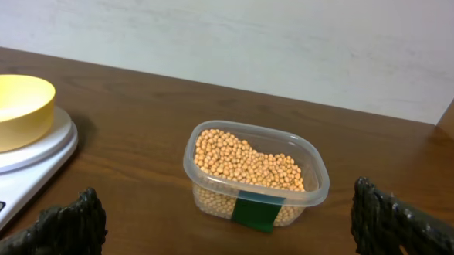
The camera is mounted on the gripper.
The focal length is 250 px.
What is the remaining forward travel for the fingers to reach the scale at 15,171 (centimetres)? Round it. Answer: 15 cm
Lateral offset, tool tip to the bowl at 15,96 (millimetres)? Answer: 268 mm left
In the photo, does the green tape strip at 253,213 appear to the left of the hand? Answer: nope
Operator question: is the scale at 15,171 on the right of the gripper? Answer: nope
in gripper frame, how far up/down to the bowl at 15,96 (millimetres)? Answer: 32 mm down
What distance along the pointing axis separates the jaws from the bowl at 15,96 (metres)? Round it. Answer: 0.23 m
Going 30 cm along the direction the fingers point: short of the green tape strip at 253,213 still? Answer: nope
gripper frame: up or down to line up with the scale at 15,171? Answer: down
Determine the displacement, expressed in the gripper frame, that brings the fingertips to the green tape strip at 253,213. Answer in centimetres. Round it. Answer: 3 cm right, 13 cm down and 13 cm forward
